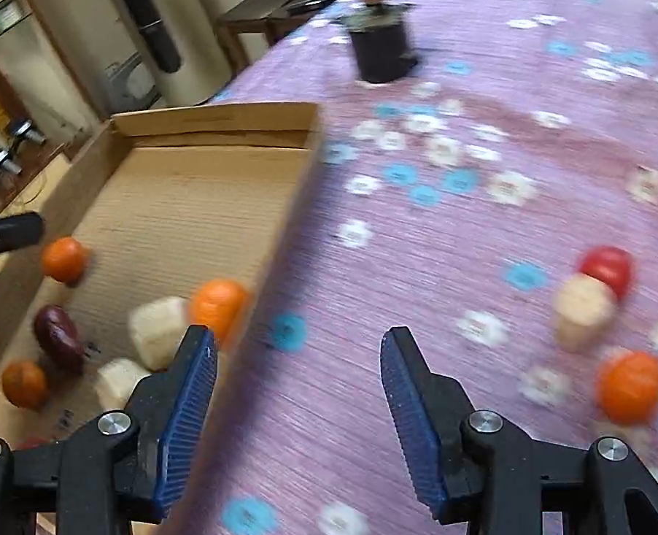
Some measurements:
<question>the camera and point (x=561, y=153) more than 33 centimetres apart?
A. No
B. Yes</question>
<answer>A.</answer>
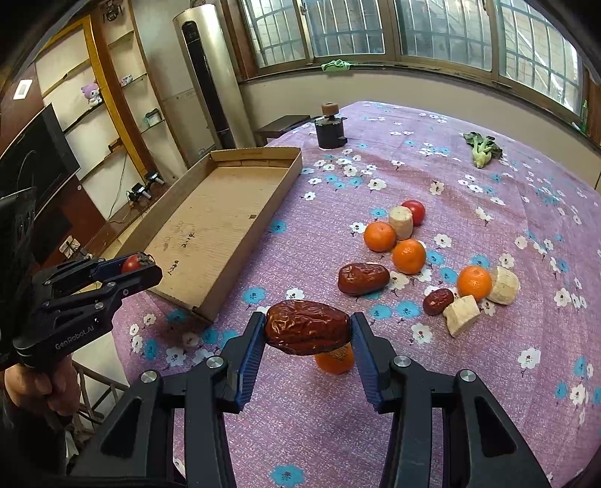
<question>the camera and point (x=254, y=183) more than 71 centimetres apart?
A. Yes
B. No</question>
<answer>B.</answer>
